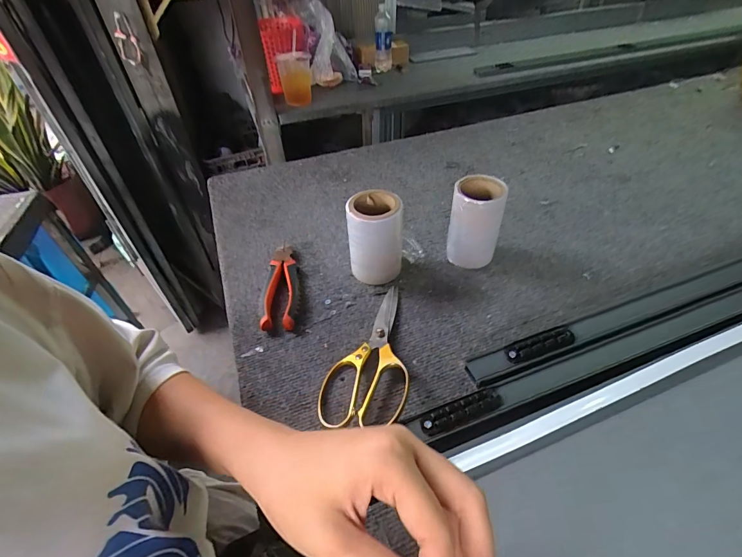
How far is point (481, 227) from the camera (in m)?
0.472
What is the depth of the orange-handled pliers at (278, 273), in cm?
48.7
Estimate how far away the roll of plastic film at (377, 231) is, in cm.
47.9
